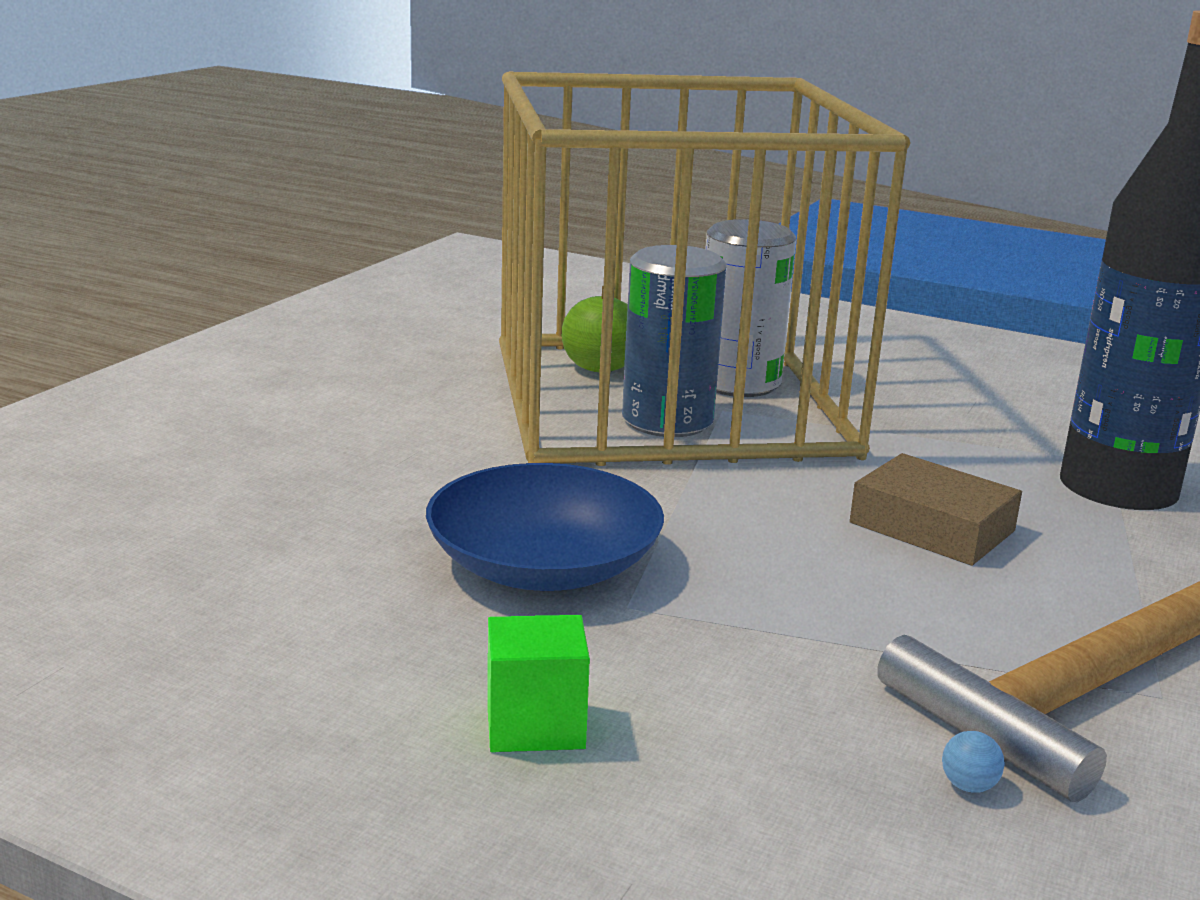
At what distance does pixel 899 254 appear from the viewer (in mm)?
2584

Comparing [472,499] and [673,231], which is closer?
[472,499]

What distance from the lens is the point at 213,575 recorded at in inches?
29.09

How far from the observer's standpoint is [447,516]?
30.34 inches

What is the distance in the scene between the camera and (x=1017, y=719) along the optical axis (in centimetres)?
60.1

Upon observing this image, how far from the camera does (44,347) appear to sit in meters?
2.835

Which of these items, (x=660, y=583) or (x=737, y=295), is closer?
(x=660, y=583)

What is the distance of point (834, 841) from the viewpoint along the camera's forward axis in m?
0.558

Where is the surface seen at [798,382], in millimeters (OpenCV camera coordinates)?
(155, -53, 1054)

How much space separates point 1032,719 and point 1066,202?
3.957 metres

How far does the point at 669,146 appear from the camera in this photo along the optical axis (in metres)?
0.812

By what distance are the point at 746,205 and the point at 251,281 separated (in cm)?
167.7

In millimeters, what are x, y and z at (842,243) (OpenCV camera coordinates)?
(171, -146, 952)

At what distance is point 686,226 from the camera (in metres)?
0.835

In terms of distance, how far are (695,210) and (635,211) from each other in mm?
193

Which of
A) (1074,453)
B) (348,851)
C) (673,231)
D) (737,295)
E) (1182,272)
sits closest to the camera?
(348,851)

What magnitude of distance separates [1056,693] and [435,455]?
1.419 feet
